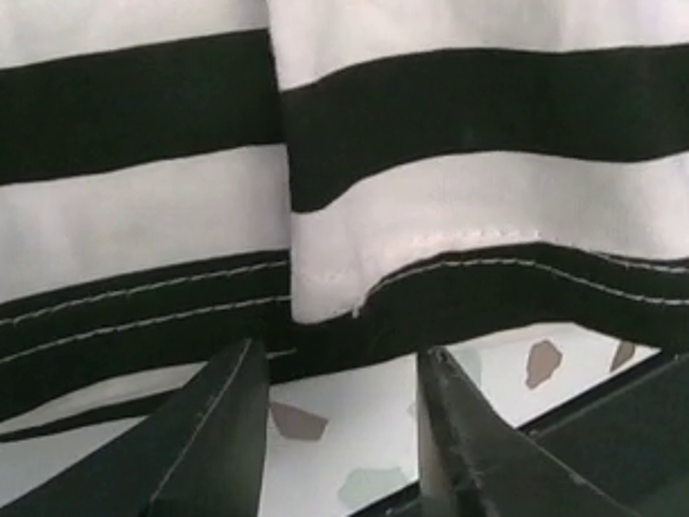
Q: Could you work out the distance between pixel (590,423) and pixel (251,10)? [mm]
A: 117 millimetres
Q: Estimate the camera's range to pixel (590,423). [mm]
A: 196 millimetres
Q: Pixel (100,287) and pixel (346,213): distance? [mm]
A: 45 millimetres
Q: How far is pixel (217,73) to pixel (321,86)? [mm]
A: 18 millimetres
Q: Report the depth value at pixel (346,213). [mm]
A: 155 millimetres
